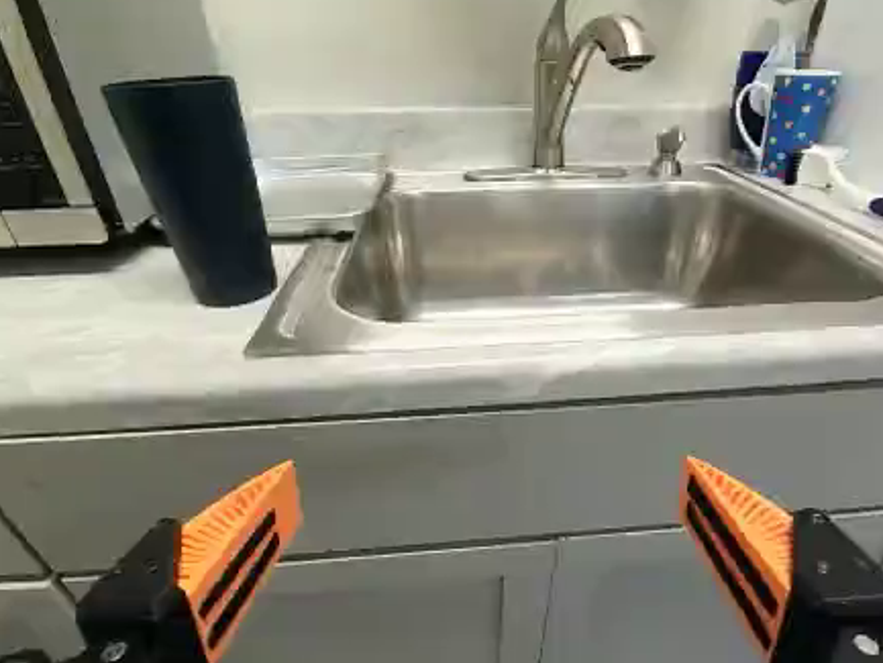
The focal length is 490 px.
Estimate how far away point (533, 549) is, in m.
0.445
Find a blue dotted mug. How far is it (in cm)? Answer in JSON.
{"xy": [798, 111], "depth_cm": 69.0}
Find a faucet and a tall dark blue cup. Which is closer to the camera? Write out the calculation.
Faucet: at (561, 82), depth ≈ 65.3 cm
Tall dark blue cup: at (200, 192), depth ≈ 36.6 cm
Compare the depths: 36.6 < 65.3
Closer: tall dark blue cup
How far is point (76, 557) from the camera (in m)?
0.398
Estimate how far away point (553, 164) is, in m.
0.745
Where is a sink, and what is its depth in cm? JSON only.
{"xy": [608, 258], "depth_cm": 78.4}
